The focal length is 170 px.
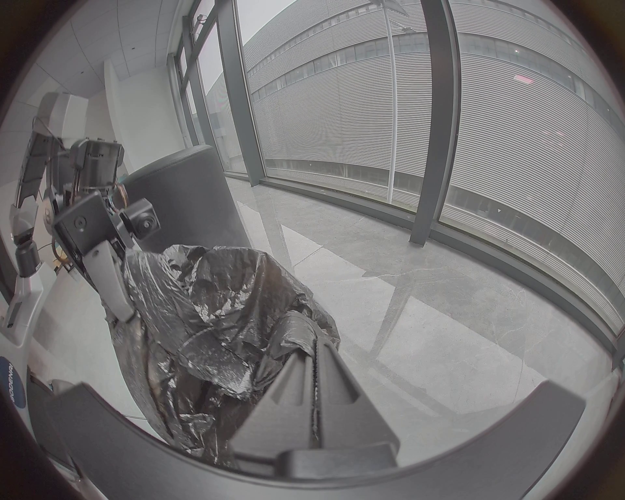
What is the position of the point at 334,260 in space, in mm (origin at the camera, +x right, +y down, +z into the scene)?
(75, 33, 556)

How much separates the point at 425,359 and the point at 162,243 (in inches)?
24.77

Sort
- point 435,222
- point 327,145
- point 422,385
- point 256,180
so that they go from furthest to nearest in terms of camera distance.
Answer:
point 256,180
point 327,145
point 435,222
point 422,385

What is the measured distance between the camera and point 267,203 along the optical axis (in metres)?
1.004

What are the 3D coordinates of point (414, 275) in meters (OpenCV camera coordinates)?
(0.308, 0.076, 0.459)

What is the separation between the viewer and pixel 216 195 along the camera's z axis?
0.366m

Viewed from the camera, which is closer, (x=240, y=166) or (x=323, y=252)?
(x=323, y=252)

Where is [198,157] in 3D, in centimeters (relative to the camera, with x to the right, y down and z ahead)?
(-24.4, -20.0, 29.3)

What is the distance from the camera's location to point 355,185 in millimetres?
793

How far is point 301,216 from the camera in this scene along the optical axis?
32.30 inches

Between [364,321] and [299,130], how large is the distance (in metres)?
0.973

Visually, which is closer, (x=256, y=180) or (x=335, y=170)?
(x=335, y=170)

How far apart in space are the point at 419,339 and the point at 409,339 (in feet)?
0.078

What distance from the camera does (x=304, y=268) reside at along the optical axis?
550 millimetres

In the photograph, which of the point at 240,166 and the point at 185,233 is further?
the point at 240,166

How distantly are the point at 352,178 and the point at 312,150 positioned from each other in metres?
0.290

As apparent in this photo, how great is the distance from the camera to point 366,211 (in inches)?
29.46

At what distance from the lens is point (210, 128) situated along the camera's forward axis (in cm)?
156.1

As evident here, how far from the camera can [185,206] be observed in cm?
30.1

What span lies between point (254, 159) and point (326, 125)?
763 mm

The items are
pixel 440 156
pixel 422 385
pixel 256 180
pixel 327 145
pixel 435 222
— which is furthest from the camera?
pixel 256 180

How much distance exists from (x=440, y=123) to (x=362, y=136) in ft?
1.160

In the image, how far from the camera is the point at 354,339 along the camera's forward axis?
0.354 meters
